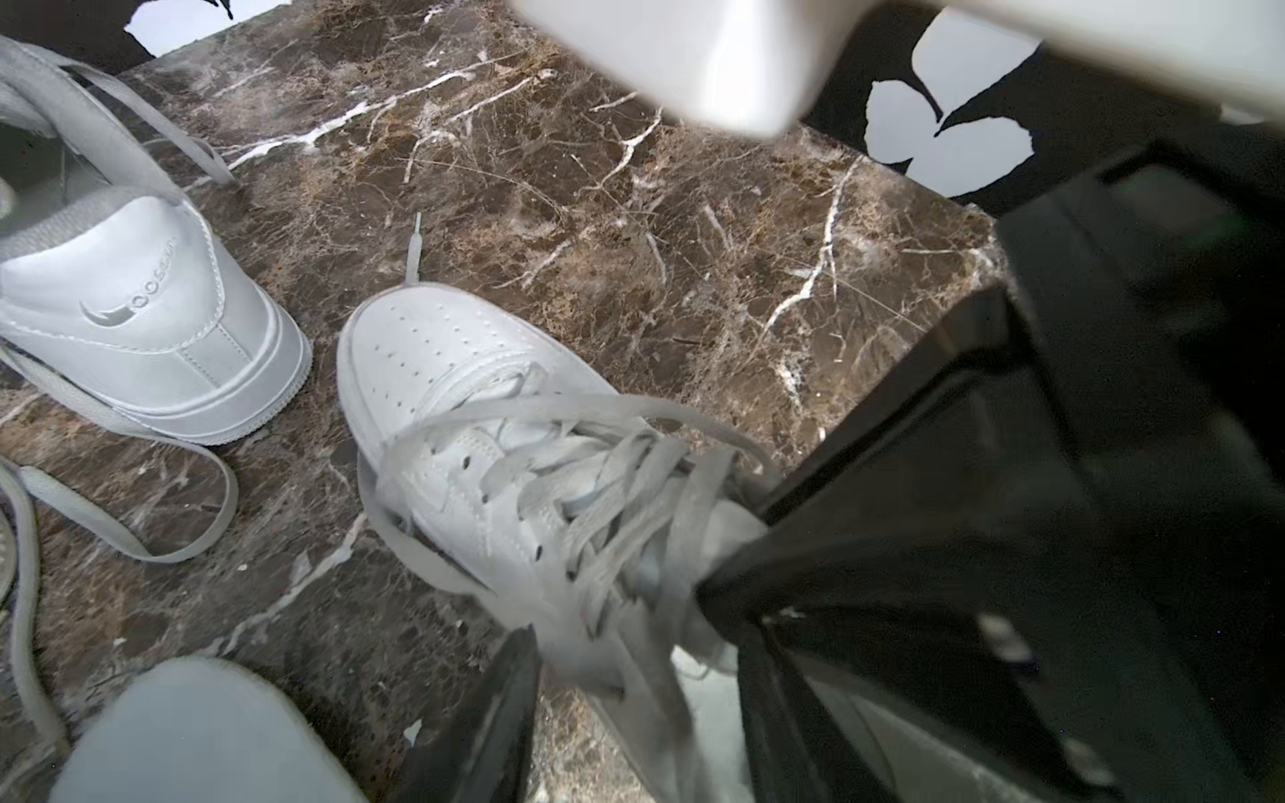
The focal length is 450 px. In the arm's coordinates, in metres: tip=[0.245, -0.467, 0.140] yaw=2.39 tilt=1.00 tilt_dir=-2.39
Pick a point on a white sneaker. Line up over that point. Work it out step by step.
White sneaker: at (573, 511)
Going straight down, the gripper lands at: (602, 656)
Offset right in the picture ≈ -0.015 m
Offset up in the picture ≈ 0.030 m
Picture right, in the arm's axes = (cos(yaw), sin(yaw)) = (cos(2.39), sin(2.39)) = (-0.731, 0.683)
Picture up, in the arm's axes = (-sin(yaw), cos(yaw)) = (-0.683, -0.731)
Move = offset right · picture right + offset up · picture up = -0.015 · (-0.731, 0.683) + 0.030 · (-0.683, -0.731) = (-0.010, -0.032) m
Goal = tip + move = (0.245, -0.467) + (-0.010, -0.032) = (0.235, -0.499) m
Length of the move = √((-0.010)² + (-0.032)²) = 0.034 m
Lined up before the move (within 0.02 m)? 0.034 ≥ 0.02, so no
